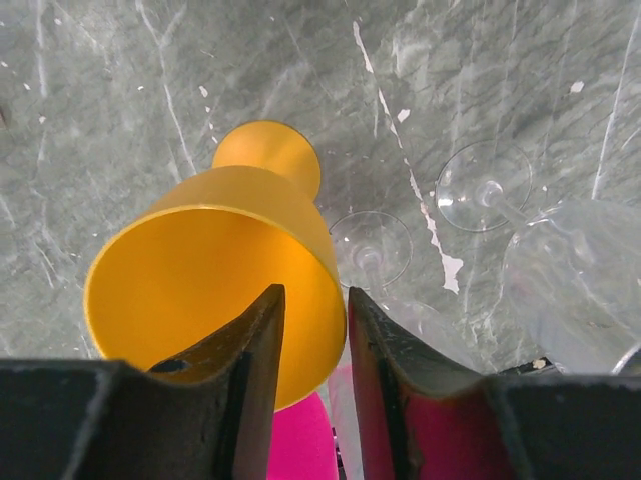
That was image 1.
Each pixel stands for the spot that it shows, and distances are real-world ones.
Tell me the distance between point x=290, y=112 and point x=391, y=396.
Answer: 21.6 centimetres
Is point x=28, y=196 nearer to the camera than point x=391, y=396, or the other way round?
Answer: Point x=391, y=396
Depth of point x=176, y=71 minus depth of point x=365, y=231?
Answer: -5.2 centimetres
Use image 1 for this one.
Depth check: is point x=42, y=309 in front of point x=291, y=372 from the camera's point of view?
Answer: No
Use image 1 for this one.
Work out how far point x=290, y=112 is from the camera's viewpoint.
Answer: 25.3 centimetres
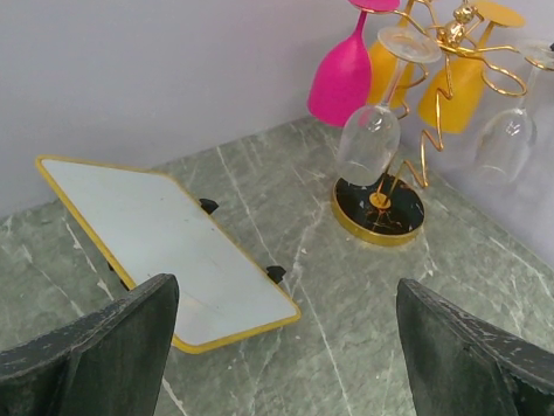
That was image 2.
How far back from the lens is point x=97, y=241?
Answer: 44.4 centimetres
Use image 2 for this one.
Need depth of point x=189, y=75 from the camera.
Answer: 65.9 centimetres
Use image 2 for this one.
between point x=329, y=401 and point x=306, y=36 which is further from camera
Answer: Point x=306, y=36
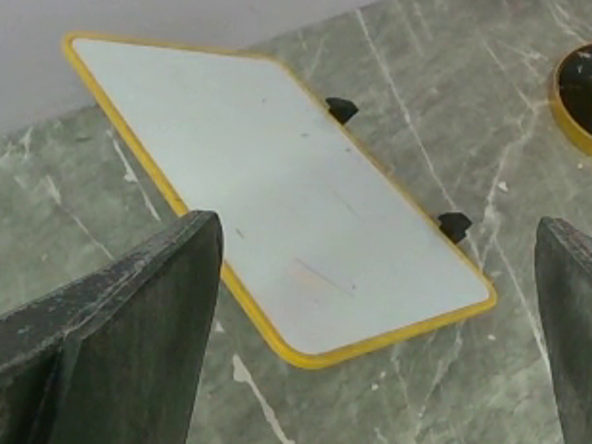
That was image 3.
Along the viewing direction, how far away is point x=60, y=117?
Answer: 66.2 centimetres
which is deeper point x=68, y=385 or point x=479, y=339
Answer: Point x=479, y=339
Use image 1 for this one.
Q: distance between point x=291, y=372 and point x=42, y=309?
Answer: 27.7 centimetres
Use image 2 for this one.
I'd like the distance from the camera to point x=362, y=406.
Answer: 51.5 centimetres
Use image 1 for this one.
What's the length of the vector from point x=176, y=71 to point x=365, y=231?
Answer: 16.5 centimetres
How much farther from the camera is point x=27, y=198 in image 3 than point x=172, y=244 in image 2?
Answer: 9.3 centimetres
